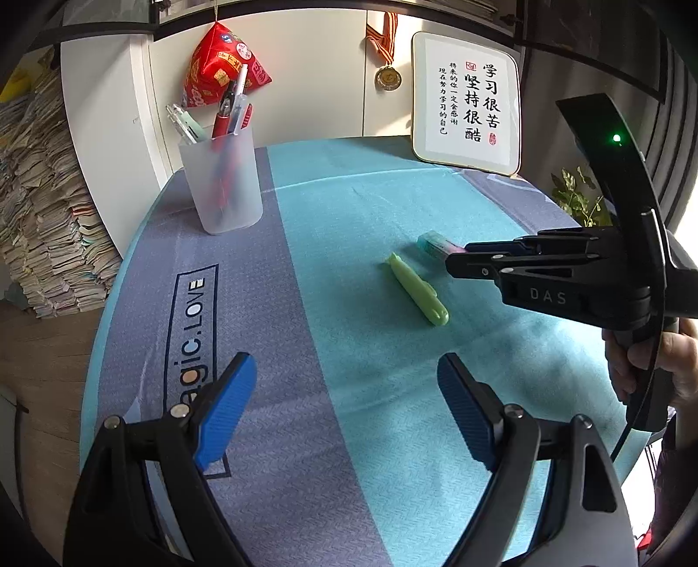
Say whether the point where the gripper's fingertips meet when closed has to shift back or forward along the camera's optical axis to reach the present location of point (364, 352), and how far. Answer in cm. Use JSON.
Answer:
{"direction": "forward", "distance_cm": 2.4}

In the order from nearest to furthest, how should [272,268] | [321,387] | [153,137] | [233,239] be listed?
[321,387] → [272,268] → [233,239] → [153,137]

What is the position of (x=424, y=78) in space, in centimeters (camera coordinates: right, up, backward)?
(11.3, 31.6, -30.8)

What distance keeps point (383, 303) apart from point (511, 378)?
0.10 metres

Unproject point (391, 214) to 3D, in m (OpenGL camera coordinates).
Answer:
(0.040, 0.070, -0.258)

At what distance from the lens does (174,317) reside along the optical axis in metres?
0.16

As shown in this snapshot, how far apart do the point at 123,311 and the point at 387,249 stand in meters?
0.23

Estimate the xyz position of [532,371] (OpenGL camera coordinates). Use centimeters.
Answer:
(12.1, -5.8, -14.1)

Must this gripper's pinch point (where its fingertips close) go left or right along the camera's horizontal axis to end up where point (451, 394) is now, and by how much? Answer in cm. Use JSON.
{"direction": "right", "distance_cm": 4.1}

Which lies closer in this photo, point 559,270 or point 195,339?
point 559,270

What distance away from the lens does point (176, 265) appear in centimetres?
20.0

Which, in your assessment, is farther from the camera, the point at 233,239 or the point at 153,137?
the point at 153,137

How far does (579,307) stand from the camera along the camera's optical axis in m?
0.08

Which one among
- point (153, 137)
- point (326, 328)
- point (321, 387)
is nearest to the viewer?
point (321, 387)

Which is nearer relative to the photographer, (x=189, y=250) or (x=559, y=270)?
(x=559, y=270)

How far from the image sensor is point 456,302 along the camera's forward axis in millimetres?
183

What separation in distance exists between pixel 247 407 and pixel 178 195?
0.30 metres

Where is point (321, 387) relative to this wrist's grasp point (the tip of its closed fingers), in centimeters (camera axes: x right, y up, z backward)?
(-1.5, -2.1, -0.7)

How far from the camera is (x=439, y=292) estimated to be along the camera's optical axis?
0.19 m

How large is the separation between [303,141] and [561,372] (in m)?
0.48

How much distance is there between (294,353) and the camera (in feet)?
0.50

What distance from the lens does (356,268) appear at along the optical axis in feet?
0.67

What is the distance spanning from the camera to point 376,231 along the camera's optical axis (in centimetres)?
23.7

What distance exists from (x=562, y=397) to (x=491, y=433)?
122 millimetres

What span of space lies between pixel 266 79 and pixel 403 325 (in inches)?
23.63

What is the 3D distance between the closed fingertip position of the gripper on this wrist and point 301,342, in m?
0.04

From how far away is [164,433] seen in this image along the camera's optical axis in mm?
57
